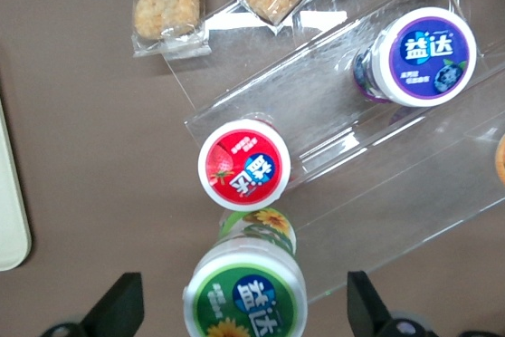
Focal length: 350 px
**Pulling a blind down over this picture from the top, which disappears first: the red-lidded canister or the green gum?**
The red-lidded canister.

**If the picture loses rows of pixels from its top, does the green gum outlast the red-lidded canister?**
Yes.

